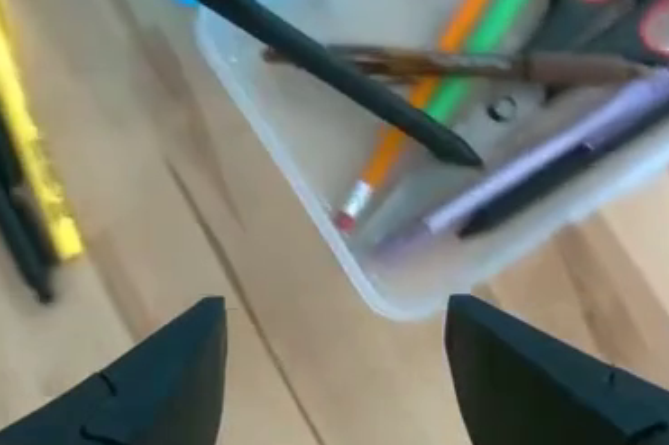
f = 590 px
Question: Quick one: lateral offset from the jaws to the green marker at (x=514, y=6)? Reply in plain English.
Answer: Lining my fingers up with the green marker at (x=514, y=6) takes a sideways move of 3.0 inches right.

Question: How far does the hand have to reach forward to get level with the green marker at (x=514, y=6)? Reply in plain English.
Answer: In the pointing direction, the distance still to close between the jaws and the green marker at (x=514, y=6) is 5.9 inches.

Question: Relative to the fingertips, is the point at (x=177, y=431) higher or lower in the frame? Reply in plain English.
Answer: In the frame, the point at (x=177, y=431) appears lower than the fingertips.

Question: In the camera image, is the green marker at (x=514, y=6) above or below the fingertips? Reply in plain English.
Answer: In the camera image, the green marker at (x=514, y=6) is above the fingertips.

